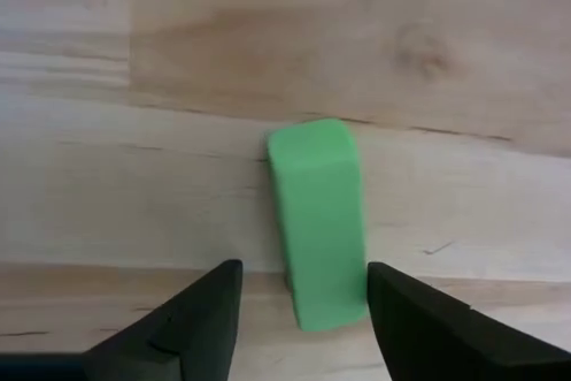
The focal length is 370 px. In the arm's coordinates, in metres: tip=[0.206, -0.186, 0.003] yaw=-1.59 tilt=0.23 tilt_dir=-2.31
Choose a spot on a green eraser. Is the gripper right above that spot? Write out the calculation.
Green eraser: pixel (313, 150)
Where the gripper would land: (302, 275)
Error right in the image ≈ 0.000 m
Error up in the image ≈ 0.040 m
Image right, in the arm's axes = (cos(yaw), sin(yaw)) = (cos(-1.59), sin(-1.59)) = (-0.019, -1.000)
Image up, in the arm's axes = (-sin(yaw), cos(yaw)) = (1.000, -0.019)
Move = error right × image right + error up × image up = 0.000 × (-0.019, -1.000) + 0.040 × (1.000, -0.019) = (0.040, -0.001) m
Target = tip + move = (0.206, -0.186) + (0.040, -0.001) = (0.246, -0.187) m
Length of the move = √(0.040² + (-0.001)²) = 0.040 m
Lined up (within 0.02 m)? 0.040 ≥ 0.02, so no
